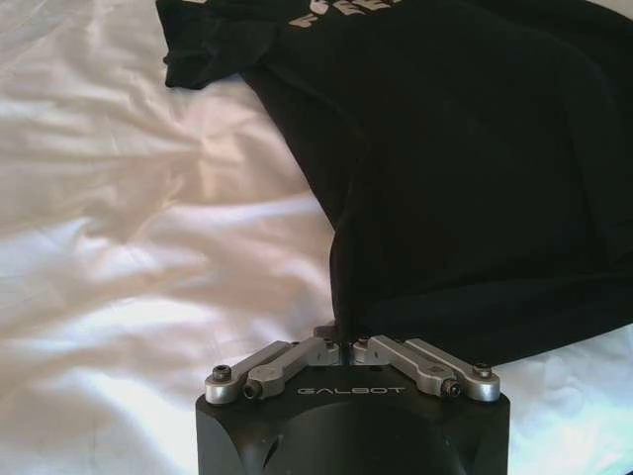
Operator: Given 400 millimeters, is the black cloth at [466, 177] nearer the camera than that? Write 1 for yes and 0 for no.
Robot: 1
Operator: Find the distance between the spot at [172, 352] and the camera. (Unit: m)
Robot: 0.235
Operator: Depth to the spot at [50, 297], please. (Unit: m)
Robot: 0.272
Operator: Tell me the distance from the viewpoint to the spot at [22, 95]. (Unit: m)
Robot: 0.497
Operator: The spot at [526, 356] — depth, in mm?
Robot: 219
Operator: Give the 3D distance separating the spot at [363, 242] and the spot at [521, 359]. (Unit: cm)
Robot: 11.9
